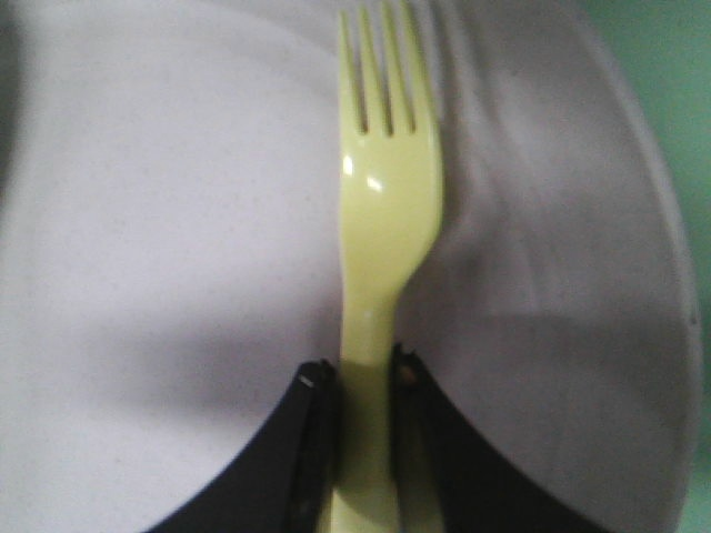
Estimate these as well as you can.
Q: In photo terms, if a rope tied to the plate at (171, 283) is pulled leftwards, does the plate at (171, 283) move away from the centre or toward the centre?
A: Away from the centre.
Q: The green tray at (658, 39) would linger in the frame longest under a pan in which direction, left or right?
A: Right.
